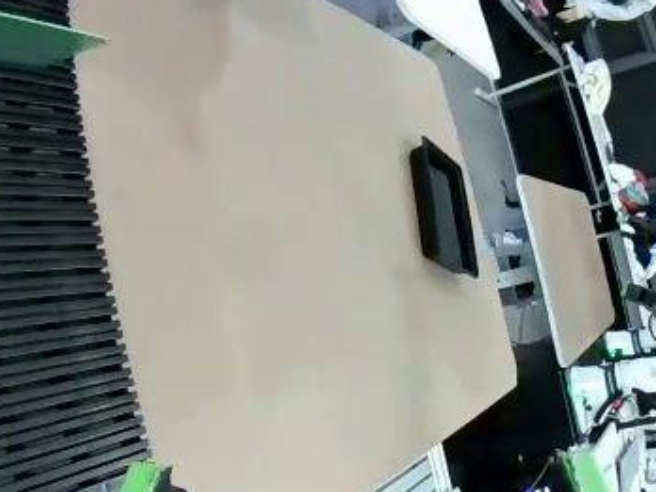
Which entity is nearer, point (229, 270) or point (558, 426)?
point (229, 270)

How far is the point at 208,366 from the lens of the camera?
0.521m

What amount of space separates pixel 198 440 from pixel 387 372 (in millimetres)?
315

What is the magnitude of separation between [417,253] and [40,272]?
600mm

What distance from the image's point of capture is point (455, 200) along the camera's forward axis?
1042 millimetres

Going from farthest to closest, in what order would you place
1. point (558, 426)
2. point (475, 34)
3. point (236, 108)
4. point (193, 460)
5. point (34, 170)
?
point (558, 426)
point (475, 34)
point (236, 108)
point (193, 460)
point (34, 170)

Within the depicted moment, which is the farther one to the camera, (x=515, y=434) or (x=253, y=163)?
(x=515, y=434)

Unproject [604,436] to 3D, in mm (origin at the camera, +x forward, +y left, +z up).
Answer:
(2160, -949, -651)

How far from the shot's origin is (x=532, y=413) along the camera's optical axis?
2.053 metres

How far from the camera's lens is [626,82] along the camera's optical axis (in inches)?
177.34

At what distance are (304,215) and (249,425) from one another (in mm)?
239

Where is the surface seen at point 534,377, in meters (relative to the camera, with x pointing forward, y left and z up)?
(2.045, -0.644, -0.410)

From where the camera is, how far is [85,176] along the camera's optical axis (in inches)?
17.13

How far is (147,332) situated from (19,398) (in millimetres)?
138

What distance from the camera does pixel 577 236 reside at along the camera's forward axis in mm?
2520

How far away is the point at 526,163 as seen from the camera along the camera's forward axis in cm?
494.8

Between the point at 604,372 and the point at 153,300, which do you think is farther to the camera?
the point at 604,372

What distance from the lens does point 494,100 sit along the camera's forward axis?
5.138 metres

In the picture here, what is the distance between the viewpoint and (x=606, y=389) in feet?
6.600

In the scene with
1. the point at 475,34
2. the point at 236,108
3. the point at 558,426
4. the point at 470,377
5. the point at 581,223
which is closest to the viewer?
the point at 236,108

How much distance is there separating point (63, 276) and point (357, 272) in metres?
0.407

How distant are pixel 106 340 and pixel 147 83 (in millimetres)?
233

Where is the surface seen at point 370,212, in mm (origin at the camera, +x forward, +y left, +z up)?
(825, -51, 41)
